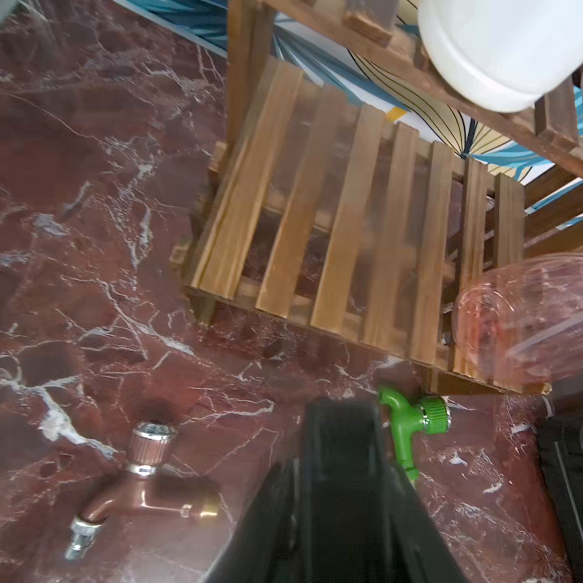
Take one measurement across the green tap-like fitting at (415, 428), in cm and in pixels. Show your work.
True size: about 7.0 cm
Edge pixels: (392, 435), (450, 418)
Size in pixels = sqrt((450 - 392)^2 + (435 - 418)^2) = 60 px
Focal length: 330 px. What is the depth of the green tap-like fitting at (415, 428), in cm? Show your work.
Depth = focal length * true size / size in pixels = 330 * 7.0 / 60 = 38.5 cm
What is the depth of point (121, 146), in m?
0.374
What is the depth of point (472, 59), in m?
0.149
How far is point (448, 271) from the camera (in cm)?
29.9
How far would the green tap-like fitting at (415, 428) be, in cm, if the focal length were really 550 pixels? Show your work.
Depth = focal length * true size / size in pixels = 550 * 7.0 / 60 = 64.2 cm
